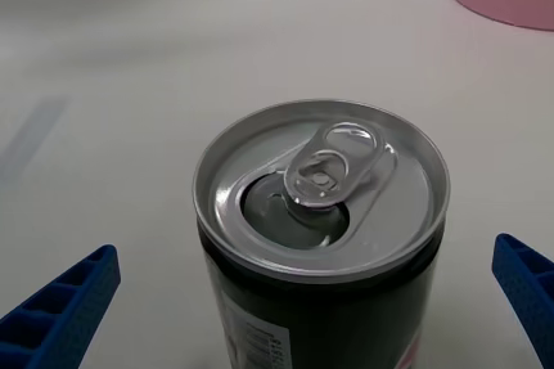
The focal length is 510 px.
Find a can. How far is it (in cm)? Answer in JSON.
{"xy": [320, 274], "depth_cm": 8.6}
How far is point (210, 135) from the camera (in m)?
0.286
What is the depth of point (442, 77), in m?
0.325
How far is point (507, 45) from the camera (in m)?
0.358
